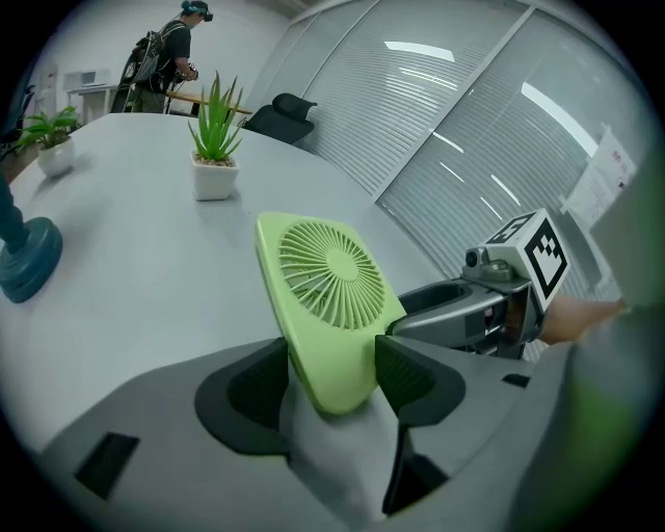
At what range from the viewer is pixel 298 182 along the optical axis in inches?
12.91

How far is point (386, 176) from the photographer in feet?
1.995

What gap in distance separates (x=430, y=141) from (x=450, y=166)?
132 mm

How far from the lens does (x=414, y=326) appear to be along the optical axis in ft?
0.329

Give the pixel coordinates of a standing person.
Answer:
(166, 58)

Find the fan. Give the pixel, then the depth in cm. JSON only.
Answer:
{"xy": [327, 301], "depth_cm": 10.1}

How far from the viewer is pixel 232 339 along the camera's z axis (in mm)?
89

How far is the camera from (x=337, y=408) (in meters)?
0.069

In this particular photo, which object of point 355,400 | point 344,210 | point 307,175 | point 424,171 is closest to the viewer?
point 355,400

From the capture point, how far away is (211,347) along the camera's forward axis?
0.079 meters

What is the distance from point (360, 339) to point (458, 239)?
586 millimetres

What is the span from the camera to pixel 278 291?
0.299ft

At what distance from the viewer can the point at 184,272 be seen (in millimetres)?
95

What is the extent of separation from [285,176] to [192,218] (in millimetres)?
241

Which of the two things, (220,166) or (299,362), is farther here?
(220,166)

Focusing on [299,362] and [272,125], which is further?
[272,125]

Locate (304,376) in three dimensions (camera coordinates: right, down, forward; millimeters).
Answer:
(-15, 65, 78)

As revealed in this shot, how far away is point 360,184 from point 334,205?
45.6 cm

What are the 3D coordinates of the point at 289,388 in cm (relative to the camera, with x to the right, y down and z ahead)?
(-2.8, 8.4, 8.8)
